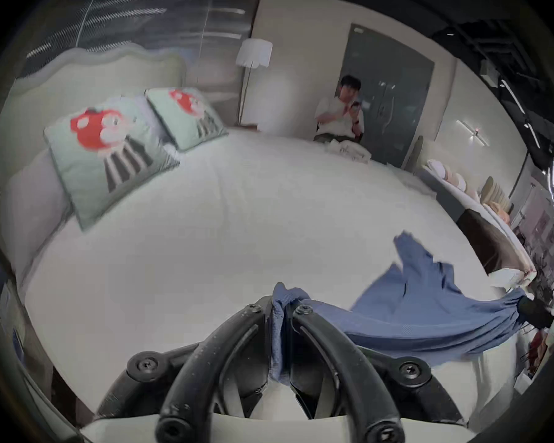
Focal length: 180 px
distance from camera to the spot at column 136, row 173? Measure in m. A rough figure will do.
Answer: 0.41 metres.
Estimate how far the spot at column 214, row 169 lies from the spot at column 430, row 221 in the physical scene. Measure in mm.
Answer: 909 millimetres.
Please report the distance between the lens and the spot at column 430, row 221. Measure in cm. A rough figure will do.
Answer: 57 centimetres.
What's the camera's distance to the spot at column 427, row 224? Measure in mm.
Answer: 544 millimetres.
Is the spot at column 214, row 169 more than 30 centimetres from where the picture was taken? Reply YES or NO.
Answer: YES.
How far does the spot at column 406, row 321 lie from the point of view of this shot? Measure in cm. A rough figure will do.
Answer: 24 centimetres.
